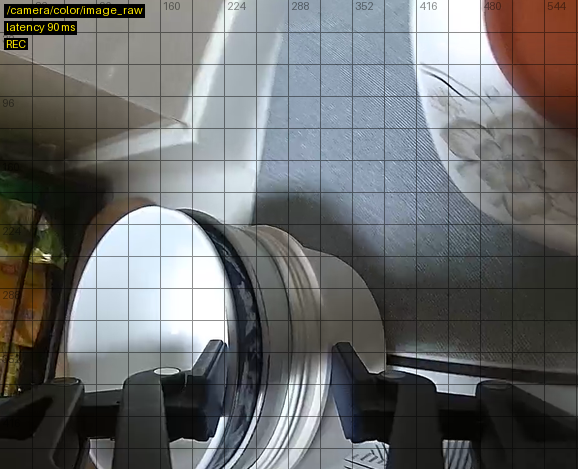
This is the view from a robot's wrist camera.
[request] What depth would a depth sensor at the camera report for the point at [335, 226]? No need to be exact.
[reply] ~24 centimetres
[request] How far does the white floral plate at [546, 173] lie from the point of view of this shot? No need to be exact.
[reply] ~15 centimetres
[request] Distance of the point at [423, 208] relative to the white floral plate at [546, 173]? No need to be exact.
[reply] ~7 centimetres
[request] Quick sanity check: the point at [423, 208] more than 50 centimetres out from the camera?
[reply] no
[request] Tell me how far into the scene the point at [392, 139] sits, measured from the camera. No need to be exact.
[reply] ~23 centimetres
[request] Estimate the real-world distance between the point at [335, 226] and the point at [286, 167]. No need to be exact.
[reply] ~6 centimetres
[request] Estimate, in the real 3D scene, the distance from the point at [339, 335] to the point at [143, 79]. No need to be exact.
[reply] ~21 centimetres
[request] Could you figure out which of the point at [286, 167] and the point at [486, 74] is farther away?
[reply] the point at [286, 167]
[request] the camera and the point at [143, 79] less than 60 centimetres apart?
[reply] yes
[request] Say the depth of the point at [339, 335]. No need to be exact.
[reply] ~16 centimetres
